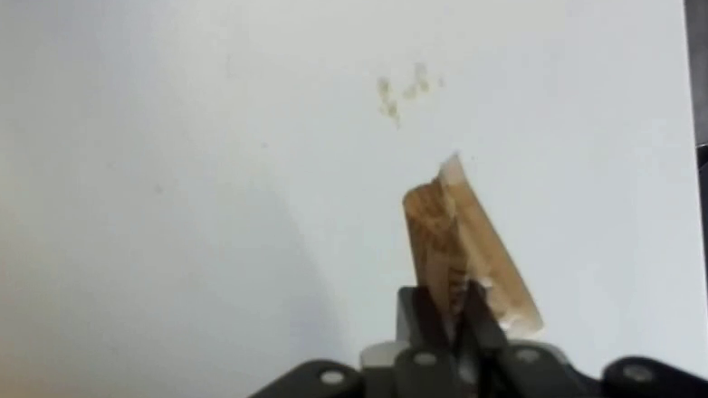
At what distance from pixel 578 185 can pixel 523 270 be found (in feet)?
0.155

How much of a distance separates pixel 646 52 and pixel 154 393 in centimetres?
29.3

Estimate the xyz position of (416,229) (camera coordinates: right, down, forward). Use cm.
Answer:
(1.6, 0.8, 16.9)

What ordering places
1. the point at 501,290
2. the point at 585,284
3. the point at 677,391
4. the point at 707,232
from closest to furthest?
the point at 677,391, the point at 501,290, the point at 585,284, the point at 707,232

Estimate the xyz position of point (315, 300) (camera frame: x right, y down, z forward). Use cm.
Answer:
(-1.9, 5.1, 32.9)

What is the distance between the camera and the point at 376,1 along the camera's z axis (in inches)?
10.67

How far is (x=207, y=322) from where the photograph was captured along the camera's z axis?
13.27 inches

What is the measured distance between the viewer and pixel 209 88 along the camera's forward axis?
0.287m

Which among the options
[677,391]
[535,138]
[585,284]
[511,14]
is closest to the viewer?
[677,391]

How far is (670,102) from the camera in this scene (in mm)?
284

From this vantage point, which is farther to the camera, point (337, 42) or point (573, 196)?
point (573, 196)

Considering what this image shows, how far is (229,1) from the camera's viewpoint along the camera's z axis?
273 mm

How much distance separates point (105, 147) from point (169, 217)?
0.141 ft

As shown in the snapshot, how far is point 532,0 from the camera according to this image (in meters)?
0.269

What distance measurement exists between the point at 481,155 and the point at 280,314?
12.7 cm

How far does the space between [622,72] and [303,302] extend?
17.6 cm

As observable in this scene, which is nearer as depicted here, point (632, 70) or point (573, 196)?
point (632, 70)

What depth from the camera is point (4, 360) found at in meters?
0.353

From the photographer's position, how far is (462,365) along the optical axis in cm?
14.5

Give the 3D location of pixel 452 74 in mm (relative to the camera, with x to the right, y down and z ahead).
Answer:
(40, -51, 282)

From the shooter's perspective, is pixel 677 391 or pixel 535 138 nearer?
pixel 677 391

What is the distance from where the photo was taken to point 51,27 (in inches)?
10.98

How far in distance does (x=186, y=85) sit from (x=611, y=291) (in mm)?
218
